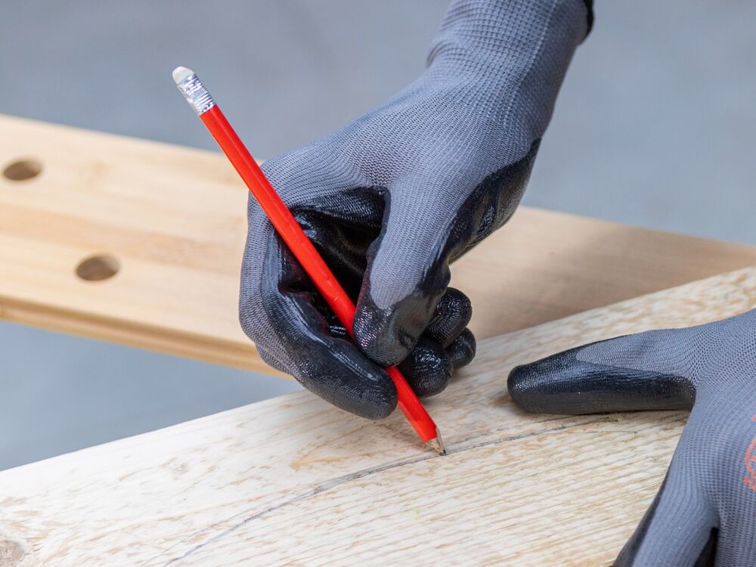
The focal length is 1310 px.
In reality, the red pencil at (x=294, y=237) is 0.007 meters wide.
In camera coordinates, the red pencil at (x=294, y=237) has a depth of 0.485 meters.
The longest side of the red pencil at (x=294, y=237) is approximately 0.172 meters.
